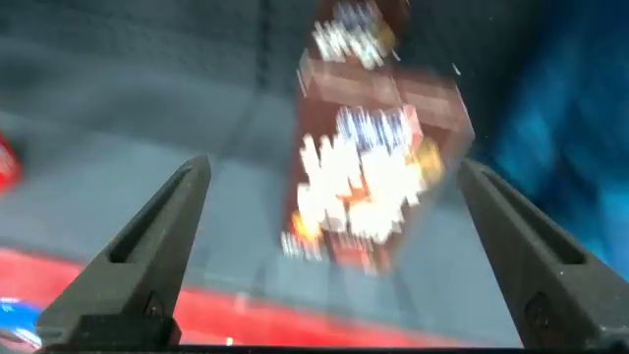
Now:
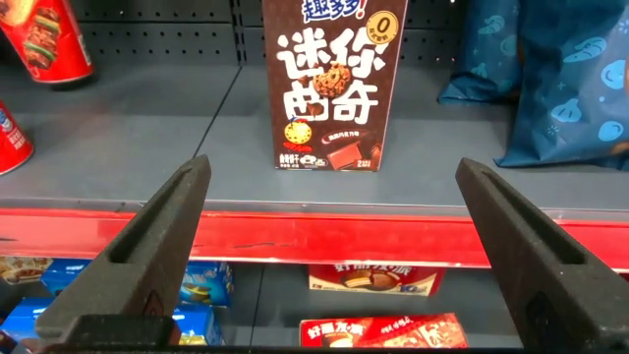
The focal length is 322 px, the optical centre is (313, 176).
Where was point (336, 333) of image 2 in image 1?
out of view
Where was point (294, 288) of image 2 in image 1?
hidden
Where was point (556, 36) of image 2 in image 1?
[600, 176]
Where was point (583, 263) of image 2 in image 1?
on the gripper
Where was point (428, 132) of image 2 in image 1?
[442, 224]
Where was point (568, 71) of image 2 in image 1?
[605, 220]
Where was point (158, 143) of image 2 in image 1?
[159, 184]
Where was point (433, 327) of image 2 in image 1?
out of view
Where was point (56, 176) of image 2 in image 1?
[43, 211]
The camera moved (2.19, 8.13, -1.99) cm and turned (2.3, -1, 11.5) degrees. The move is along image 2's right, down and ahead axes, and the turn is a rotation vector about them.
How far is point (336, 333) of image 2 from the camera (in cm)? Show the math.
Match in image 1: out of view, so can't triangulate
Estimated depth ≈ 48.7 cm
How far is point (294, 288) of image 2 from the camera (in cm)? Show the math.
Match in image 1: hidden, so can't triangulate
Estimated depth ≈ 63.9 cm
